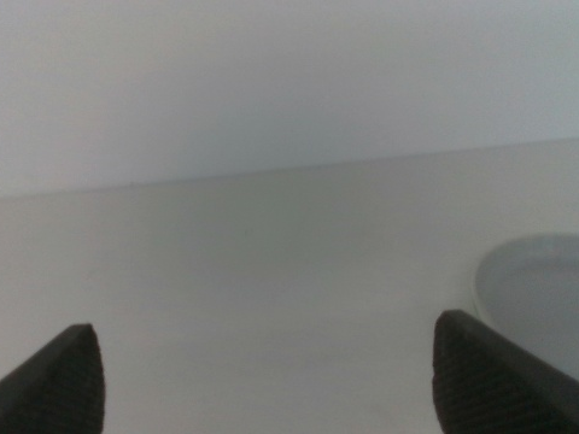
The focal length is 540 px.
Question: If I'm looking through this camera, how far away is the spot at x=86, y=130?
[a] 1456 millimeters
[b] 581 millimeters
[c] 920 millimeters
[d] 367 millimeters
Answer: [b]

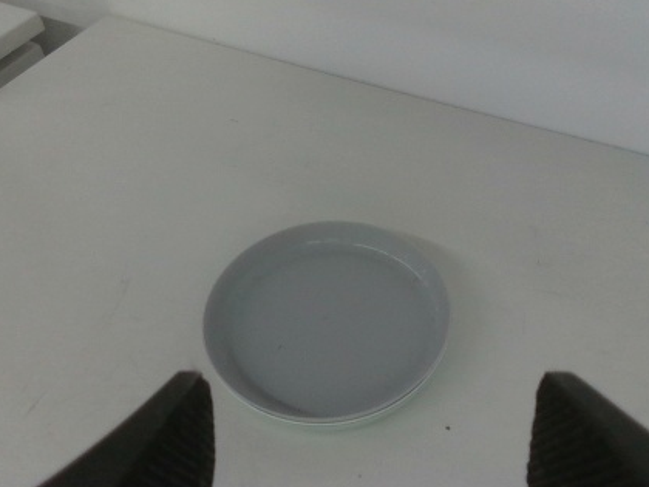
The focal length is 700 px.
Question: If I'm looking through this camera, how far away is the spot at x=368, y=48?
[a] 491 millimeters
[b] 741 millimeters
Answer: [b]

